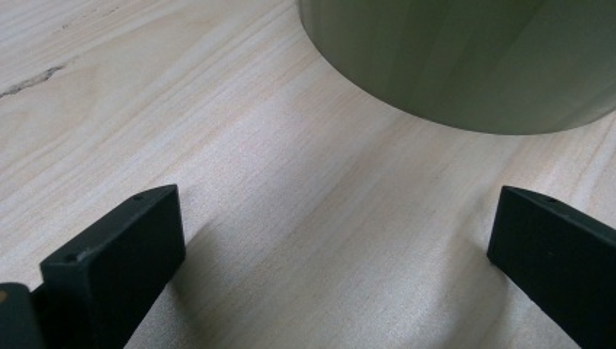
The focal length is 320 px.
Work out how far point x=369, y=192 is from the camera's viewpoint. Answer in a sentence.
Point x=369, y=192 sits 10.7 cm from the camera.
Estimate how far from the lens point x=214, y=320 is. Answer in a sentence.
From where the picture was taken, point x=214, y=320 is about 8.9 cm away.
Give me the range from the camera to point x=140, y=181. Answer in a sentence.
In camera coordinates, point x=140, y=181 has a depth of 10.9 cm.
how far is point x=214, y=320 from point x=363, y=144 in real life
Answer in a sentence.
A string stretched from point x=363, y=144 to point x=214, y=320 would measure 7.5 cm.
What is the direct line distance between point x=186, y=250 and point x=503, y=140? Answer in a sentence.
The Euclidean distance from point x=186, y=250 to point x=503, y=140 measures 11.8 cm.
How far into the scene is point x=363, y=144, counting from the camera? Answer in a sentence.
The depth at point x=363, y=144 is 11.6 cm.
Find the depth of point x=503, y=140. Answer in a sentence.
Point x=503, y=140 sits 11.7 cm from the camera.
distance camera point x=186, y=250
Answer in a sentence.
Relative to the camera, point x=186, y=250 sits at a depth of 9.7 cm.
